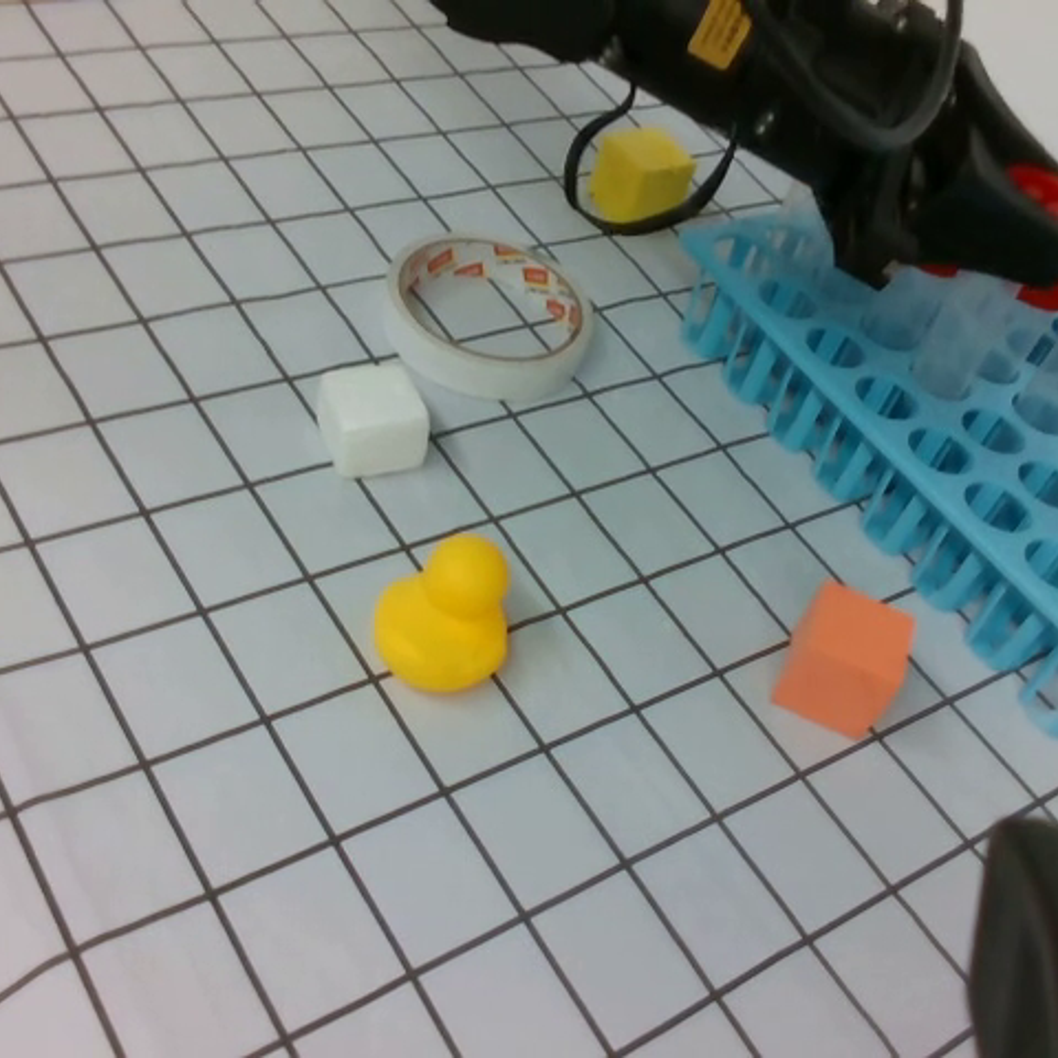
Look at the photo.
the yellow duck at (441, 622) how wide
In m, please. A rough figure will do. Reply in plain English.
Measured across, the yellow duck at (441, 622) comes to 0.04 m.

Judging by the image, how wide do you think the orange cube at (847, 660) is? In m, please. A rough figure will do. Reply in plain English.
The width of the orange cube at (847, 660) is 0.04 m.

Teleop here, how wide is the yellow cube at (642, 177) so I can set the jaws? In m, please. A rough figure will do. Reply in plain English.
A gripper closing on the yellow cube at (642, 177) needs an opening of about 0.05 m.

